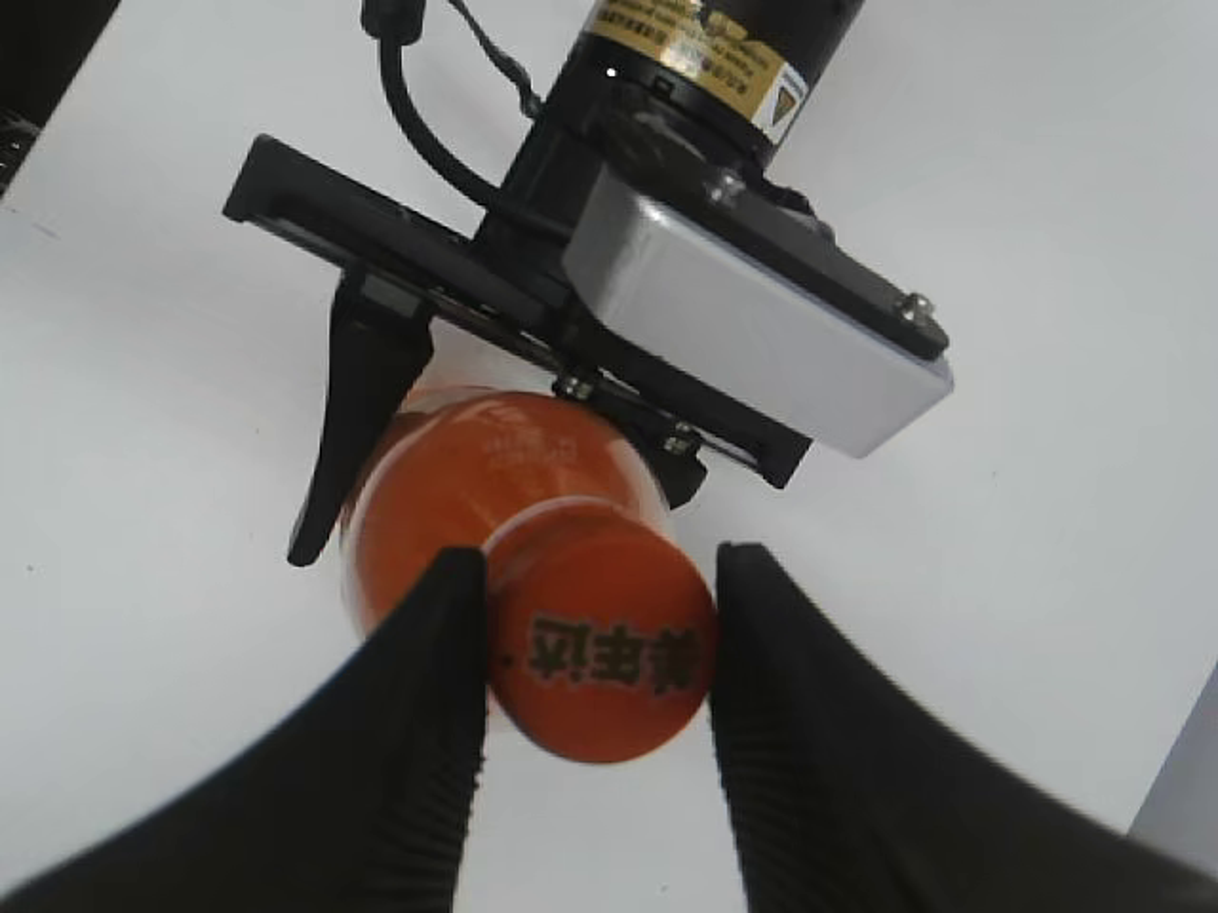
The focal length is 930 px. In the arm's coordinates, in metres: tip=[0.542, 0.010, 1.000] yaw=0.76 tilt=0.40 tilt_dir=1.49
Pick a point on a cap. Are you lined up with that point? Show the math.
Cap: pixel (606, 649)
Where the gripper would land: (604, 618)
Gap right in the picture ≈ -0.004 m
Gap up in the picture ≈ 0.001 m
Picture right, in the arm's axes = (cos(yaw), sin(yaw)) = (cos(0.76), sin(0.76)) = (0.725, 0.689)
Picture up, in the arm's axes = (-sin(yaw), cos(yaw)) = (-0.689, 0.725)
Move = gap right · picture right + gap up · picture up = -0.004 · (0.725, 0.689) + 0.001 · (-0.689, 0.725) = (-0.004, -0.002) m
Goal = tip + move = (0.542, 0.010) + (-0.004, -0.002) = (0.538, 0.008) m
Length of the move = √((-0.004)² + (-0.002)²) = 0.004 m
Lined up (within 0.02 m)? 0.004 < 0.02, so yes
